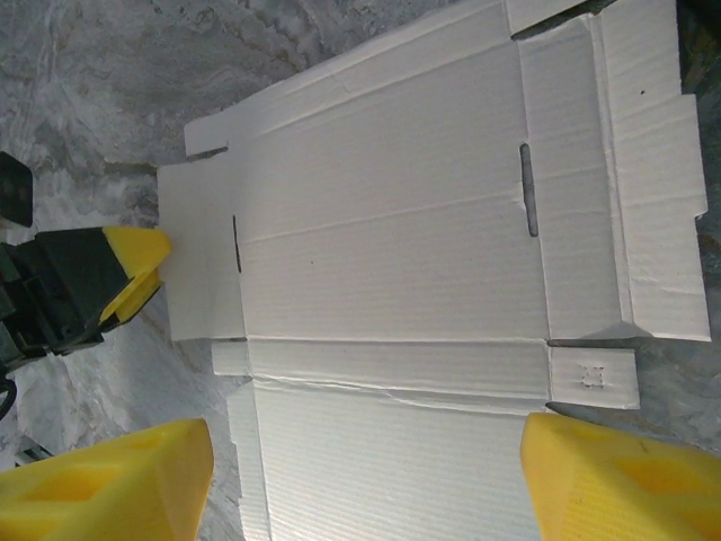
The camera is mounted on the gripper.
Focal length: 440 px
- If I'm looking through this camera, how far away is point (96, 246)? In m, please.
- about 0.257 metres
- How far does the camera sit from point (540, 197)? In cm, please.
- about 18.5 centimetres
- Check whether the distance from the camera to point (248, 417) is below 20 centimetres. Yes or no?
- no
